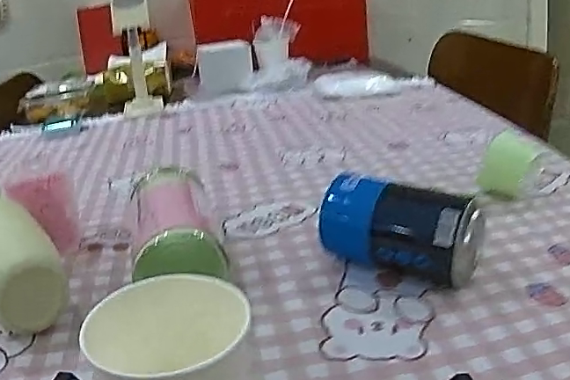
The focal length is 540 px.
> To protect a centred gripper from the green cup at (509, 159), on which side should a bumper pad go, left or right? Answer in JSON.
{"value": "right"}
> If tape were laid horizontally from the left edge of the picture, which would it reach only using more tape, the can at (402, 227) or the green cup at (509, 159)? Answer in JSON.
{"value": "the green cup"}
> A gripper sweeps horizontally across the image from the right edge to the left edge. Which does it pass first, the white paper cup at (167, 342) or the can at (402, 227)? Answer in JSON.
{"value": "the can"}
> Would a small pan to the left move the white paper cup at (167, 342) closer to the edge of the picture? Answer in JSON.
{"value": "no"}
